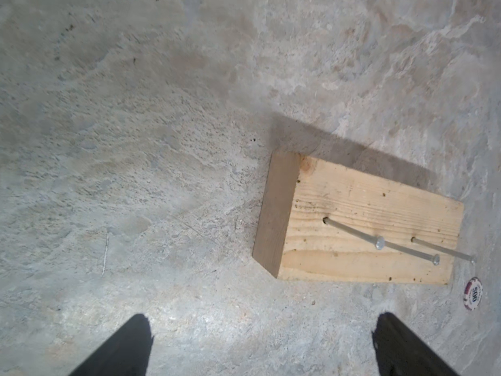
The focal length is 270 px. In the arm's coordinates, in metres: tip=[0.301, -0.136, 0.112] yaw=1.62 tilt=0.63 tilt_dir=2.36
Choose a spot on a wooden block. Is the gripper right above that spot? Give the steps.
Wooden block: pixel (314, 189)
Spot straight below the gripper: (193, 239)
Offset right in the image ≈ 0.071 m
Offset up in the image ≈ 0.032 m
Image right, in the arm's axes = (cos(yaw), sin(yaw)) = (cos(1.62), sin(1.62)) = (-0.049, 0.999)
Image up, in the arm's axes = (-sin(yaw), cos(yaw)) = (-0.999, -0.049)
Move = offset right × image right + offset up × image up = 0.071 × (-0.049, 0.999) + 0.032 × (-0.999, -0.049) = (-0.035, 0.069) m
New position = tip + move = (0.301, -0.136) + (-0.035, 0.069) = (0.266, -0.067) m
Length of the move = √((-0.035)² + 0.069²) = 0.077 m
Lined up (within 0.02 m)? 0.077 ≥ 0.02, so no
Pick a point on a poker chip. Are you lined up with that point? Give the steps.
Poker chip: pixel (474, 290)
Spot straight below the gripper: (193, 239)
Offset right in the image ≈ 0.357 m
Offset up in the image ≈ -0.116 m
Image right, in the arm's axes = (cos(yaw), sin(yaw)) = (cos(1.62), sin(1.62)) = (-0.049, 0.999)
Image up, in the arm's axes = (-sin(yaw), cos(yaw)) = (-0.999, -0.049)
Move = offset right × image right + offset up × image up = 0.357 × (-0.049, 0.999) + (-0.116) × (-0.999, -0.049) = (0.098, 0.362) m
New position = tip + move = (0.301, -0.136) + (0.098, 0.362) = (0.399, 0.226) m
Length of the move = √(0.098² + 0.362²) = 0.375 m
Lined up (within 0.02 m)? 0.375 ≥ 0.02, so no
